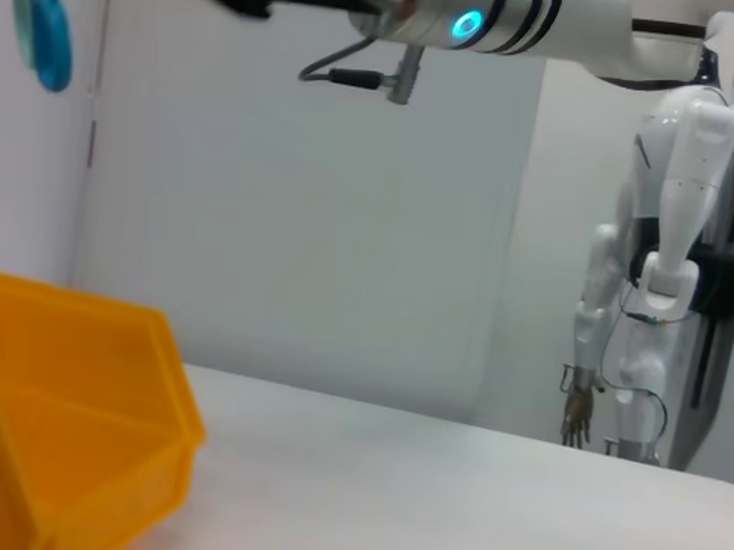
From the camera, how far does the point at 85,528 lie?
37.9cm

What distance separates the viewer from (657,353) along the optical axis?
177.9 centimetres

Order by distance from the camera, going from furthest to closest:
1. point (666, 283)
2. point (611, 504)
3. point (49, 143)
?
point (666, 283) > point (49, 143) > point (611, 504)

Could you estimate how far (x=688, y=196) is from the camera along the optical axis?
1745mm

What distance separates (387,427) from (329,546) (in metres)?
0.224

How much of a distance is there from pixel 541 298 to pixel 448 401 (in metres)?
1.765

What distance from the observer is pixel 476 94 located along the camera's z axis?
2.543ft

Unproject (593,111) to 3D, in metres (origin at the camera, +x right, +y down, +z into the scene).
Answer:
(0.604, -0.436, 2.449)

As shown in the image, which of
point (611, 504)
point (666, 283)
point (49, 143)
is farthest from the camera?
point (666, 283)

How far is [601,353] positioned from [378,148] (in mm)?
1599

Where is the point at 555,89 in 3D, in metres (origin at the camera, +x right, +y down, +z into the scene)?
(0.506, -0.500, 2.465)

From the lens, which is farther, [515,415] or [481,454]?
[515,415]

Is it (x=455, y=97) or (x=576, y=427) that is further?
(x=576, y=427)

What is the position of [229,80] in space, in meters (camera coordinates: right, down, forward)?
(-0.125, -0.176, 0.811)

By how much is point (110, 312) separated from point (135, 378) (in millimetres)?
38

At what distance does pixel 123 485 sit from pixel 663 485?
0.462 meters

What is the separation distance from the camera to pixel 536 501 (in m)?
0.634

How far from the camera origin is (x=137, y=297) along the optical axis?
85.2cm

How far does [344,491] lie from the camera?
59.2cm

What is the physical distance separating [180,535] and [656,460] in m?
1.515

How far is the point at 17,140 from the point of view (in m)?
0.708

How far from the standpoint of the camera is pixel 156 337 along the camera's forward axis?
0.473 meters

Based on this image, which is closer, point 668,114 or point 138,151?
point 138,151
